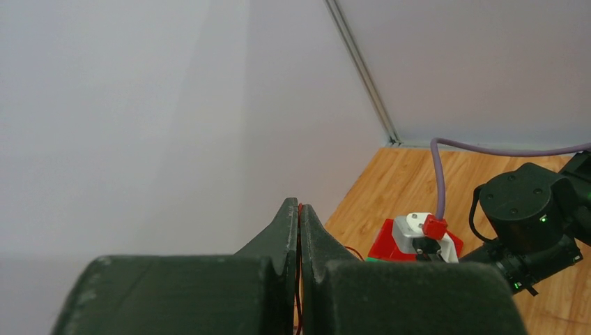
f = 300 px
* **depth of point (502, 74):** 783 mm
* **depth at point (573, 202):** 282 mm
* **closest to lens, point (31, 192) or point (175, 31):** point (31, 192)
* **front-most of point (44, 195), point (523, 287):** point (523, 287)
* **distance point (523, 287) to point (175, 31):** 750 mm
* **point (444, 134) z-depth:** 1034 mm
